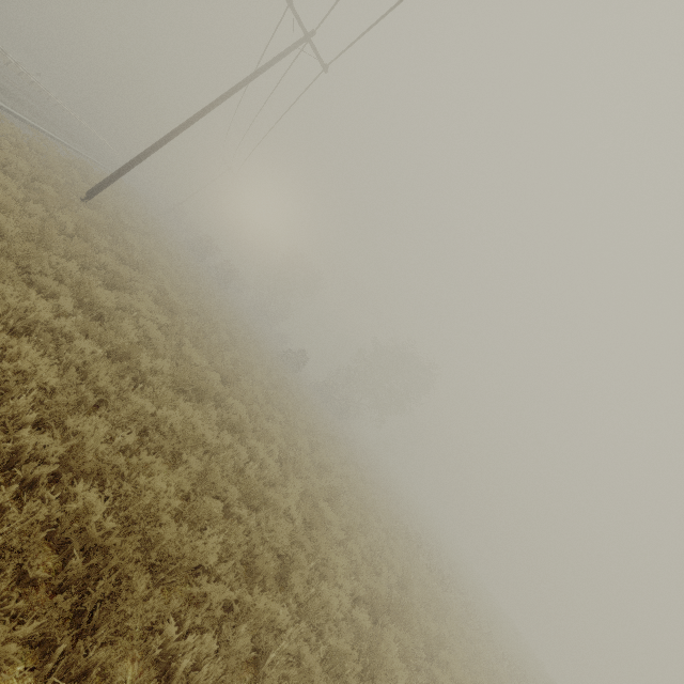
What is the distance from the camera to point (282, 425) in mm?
12789

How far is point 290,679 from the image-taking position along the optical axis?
13.8 feet

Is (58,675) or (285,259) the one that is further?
(285,259)

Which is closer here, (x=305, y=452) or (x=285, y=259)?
(x=305, y=452)

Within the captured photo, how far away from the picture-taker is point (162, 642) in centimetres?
347

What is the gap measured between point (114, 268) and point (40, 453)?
797 cm

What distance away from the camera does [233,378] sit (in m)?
12.3

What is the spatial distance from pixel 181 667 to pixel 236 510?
10.3ft

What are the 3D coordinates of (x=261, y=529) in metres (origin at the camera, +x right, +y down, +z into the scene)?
(-1.56, 3.62, 6.60)

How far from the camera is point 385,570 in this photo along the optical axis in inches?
410

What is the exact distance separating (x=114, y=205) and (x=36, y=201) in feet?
38.5

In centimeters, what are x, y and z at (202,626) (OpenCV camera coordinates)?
(-161, 330, 396)

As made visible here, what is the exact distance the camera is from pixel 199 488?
17.4ft

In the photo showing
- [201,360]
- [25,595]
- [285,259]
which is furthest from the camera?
[285,259]

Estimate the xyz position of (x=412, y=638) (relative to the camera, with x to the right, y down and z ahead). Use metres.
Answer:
(1.73, 7.33, 8.45)

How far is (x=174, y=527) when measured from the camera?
4.39 metres

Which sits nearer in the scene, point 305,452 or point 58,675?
point 58,675

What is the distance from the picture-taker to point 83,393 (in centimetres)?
512

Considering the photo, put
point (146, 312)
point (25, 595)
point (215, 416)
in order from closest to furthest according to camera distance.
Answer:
point (25, 595), point (215, 416), point (146, 312)
